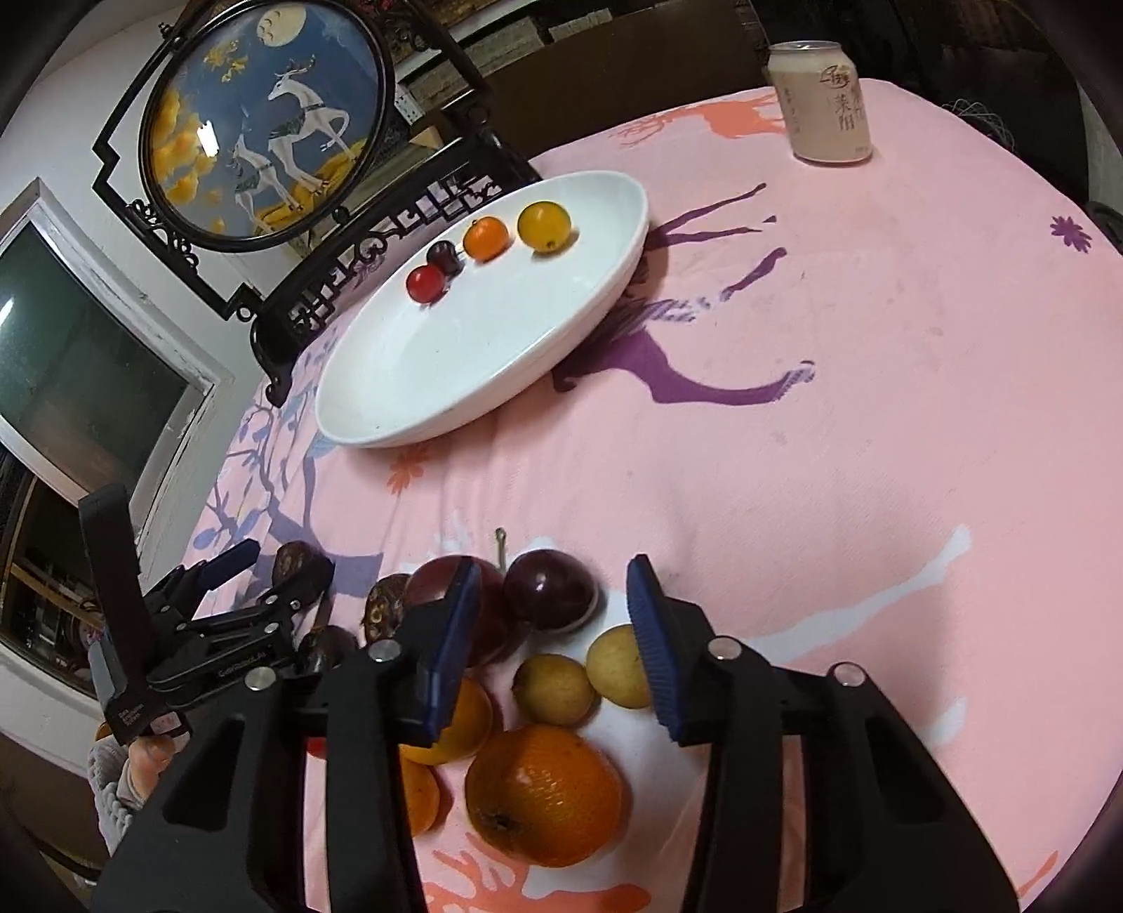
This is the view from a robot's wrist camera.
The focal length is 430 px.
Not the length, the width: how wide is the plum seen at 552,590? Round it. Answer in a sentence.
Side to side, the width of the plum seen at 552,590 is about 3 cm.
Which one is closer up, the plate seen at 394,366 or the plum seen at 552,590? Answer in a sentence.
Of the plate seen at 394,366 and the plum seen at 552,590, the camera is closer to the plum.
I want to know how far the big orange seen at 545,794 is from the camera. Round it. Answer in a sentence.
Relative to the camera, the big orange seen at 545,794 sits at a depth of 8 cm.
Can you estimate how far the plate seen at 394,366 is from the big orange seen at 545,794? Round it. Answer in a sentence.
The distance from the big orange seen at 545,794 to the plate seen at 394,366 is 28 cm.
